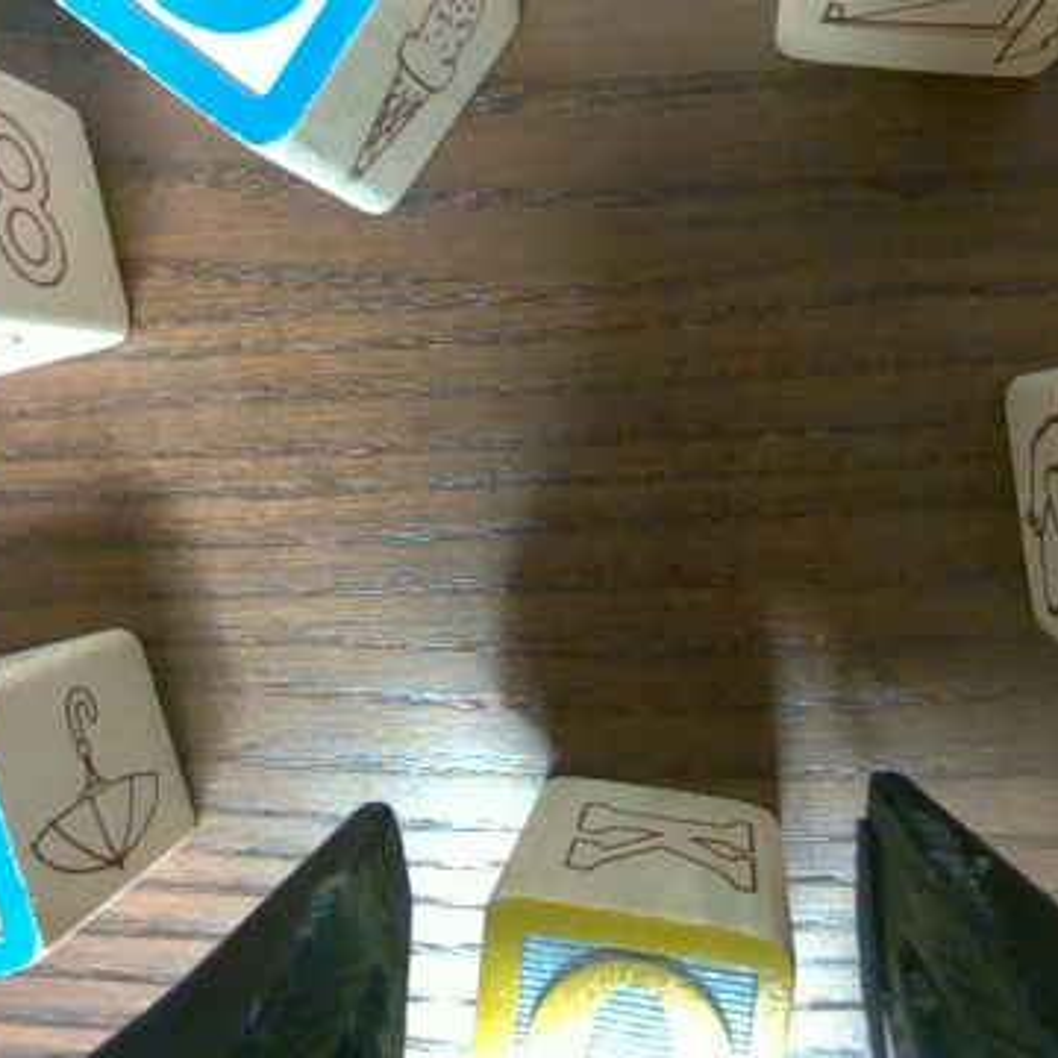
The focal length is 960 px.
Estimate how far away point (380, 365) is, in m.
0.118
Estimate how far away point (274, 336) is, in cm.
11.9
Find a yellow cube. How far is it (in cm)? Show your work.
Pixel: (639, 927)
Opposite edges: (486, 918), (789, 918)
Size in pixels = 789 − 486 = 303 px
Real size ≈ 3.0 cm
Distance = focal length × real size ÷ size in pixels = 960 × 3.0 ÷ 303 = 9.5 cm
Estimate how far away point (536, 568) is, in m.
0.118
